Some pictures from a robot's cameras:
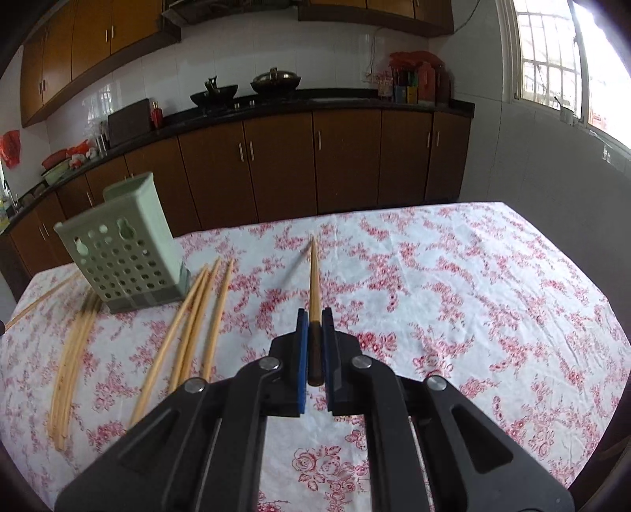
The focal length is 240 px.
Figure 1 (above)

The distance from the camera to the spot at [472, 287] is 25.5 cm.
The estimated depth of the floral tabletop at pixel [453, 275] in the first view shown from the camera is 27.4 cm.
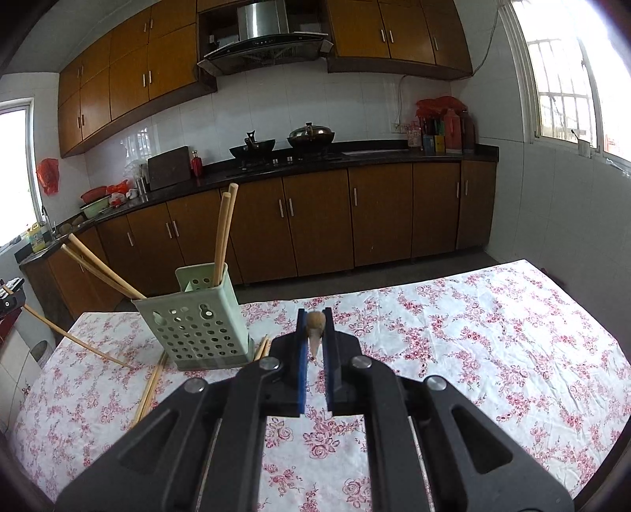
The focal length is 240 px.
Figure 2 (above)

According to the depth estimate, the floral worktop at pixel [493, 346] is 27.3 cm from the camera.
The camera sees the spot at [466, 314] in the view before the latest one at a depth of 22.3 cm.
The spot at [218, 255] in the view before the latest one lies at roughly 32.5 cm from the camera.
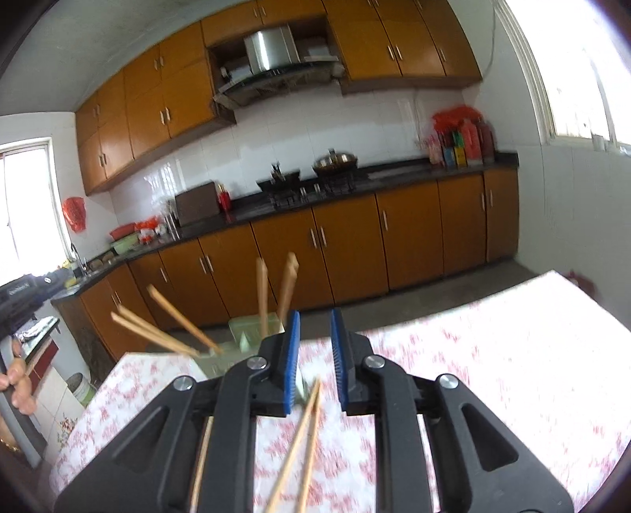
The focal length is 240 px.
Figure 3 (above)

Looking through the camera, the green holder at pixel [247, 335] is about 33.1 cm away.
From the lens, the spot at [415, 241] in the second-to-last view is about 156.3 cm away.
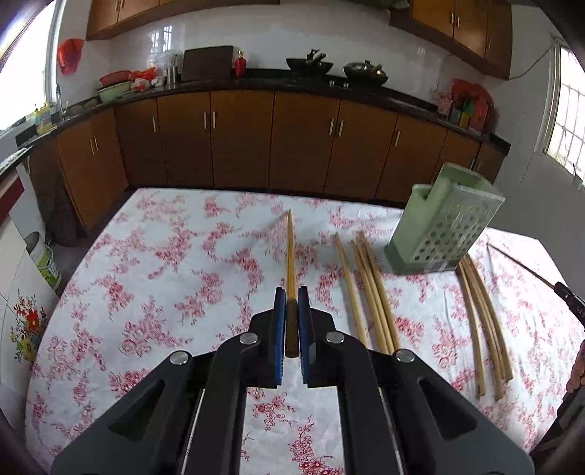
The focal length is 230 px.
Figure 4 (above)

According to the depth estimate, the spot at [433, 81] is 134.0 cm from the camera.
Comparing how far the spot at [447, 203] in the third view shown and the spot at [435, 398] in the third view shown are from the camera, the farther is the spot at [447, 203] in the third view shown.
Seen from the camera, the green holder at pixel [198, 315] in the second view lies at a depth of 26.4 cm.
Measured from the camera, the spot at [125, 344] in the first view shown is 20.1 cm away.
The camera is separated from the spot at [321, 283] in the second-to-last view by 155.7 cm.
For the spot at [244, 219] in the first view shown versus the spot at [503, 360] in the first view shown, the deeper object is the spot at [244, 219] in the first view shown.
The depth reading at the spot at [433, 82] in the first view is 124.0 cm.
